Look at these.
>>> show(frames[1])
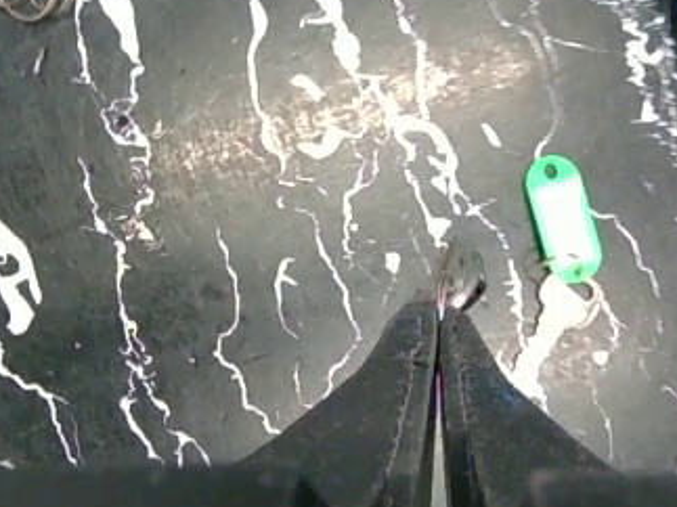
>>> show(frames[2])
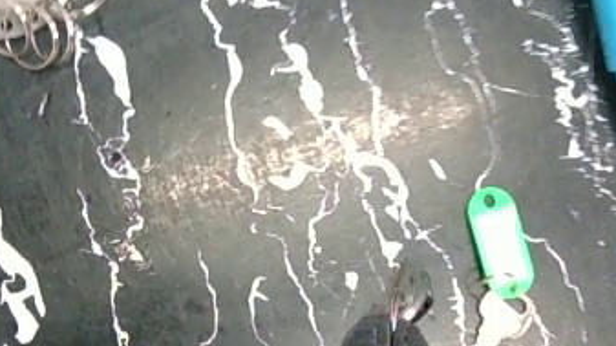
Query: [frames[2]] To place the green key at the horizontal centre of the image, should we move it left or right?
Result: left
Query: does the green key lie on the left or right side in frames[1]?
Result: right
